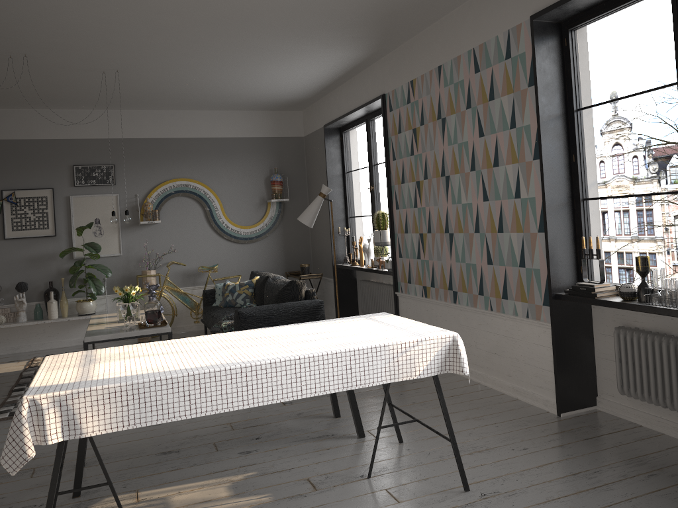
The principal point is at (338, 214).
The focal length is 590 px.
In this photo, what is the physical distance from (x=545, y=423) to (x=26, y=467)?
126 inches

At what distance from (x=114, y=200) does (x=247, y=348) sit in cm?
551

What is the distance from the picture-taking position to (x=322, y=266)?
8.15 m

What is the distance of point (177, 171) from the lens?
7917 millimetres

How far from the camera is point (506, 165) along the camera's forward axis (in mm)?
4215

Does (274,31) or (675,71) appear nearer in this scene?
(274,31)

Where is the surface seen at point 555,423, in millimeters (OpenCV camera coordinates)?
(1358, 1318, 3679)

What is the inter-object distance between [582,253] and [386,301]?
3.26 m

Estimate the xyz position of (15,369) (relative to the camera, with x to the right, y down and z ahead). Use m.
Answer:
(-3.44, 1.66, 6.23)

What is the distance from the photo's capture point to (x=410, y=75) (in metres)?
5.47

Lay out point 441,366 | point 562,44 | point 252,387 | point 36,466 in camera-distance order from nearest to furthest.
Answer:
point 252,387, point 441,366, point 36,466, point 562,44

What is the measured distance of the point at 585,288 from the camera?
11.7ft

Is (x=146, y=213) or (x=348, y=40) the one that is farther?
(x=146, y=213)

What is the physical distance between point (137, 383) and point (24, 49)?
3.94 meters

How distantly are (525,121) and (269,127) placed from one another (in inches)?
196

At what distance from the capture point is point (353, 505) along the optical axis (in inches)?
110

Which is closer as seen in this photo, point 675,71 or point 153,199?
point 153,199

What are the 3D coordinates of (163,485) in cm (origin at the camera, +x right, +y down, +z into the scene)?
(-94, 146, 315)

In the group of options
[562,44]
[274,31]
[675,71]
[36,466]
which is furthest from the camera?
[675,71]

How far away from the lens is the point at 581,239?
145 inches

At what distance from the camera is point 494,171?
4.35 metres

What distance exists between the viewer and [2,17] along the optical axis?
168 inches

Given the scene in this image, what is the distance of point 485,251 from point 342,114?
320 centimetres
